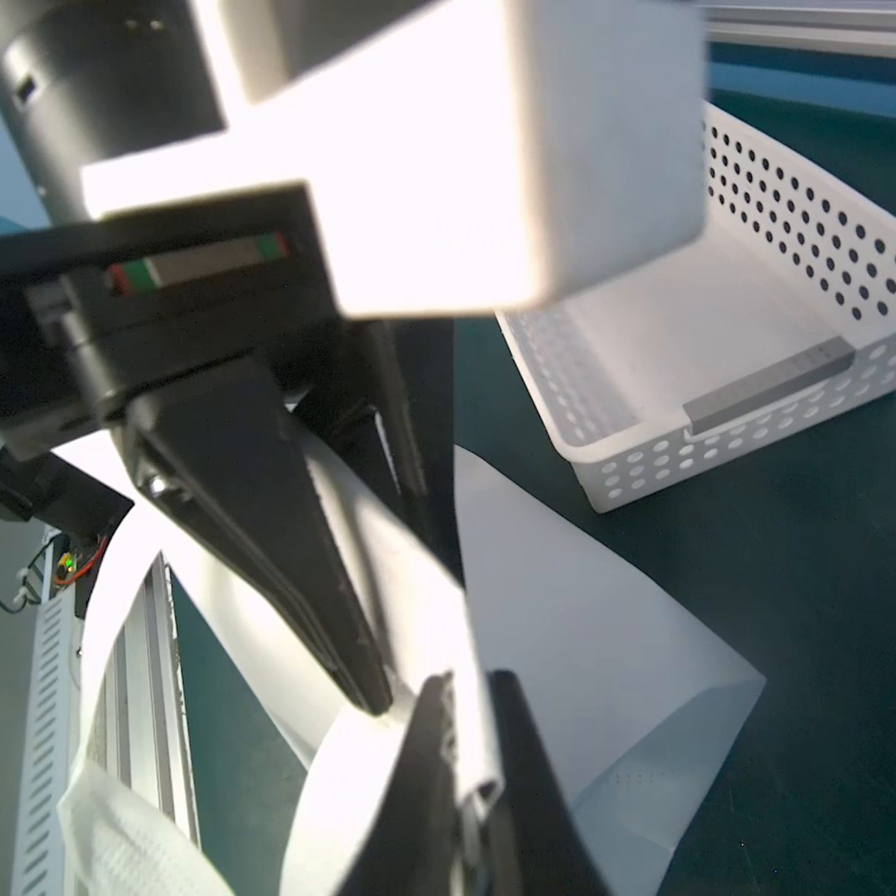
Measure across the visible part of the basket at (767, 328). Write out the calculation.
True size ≈ 22.4 cm
Opposite edges: (577, 474), (854, 192)
Size in pixels = sqrt((854 - 577)^2 + (474 - 192)^2) = 395 px
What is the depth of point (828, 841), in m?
0.21
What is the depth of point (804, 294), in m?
0.35
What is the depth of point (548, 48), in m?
0.04
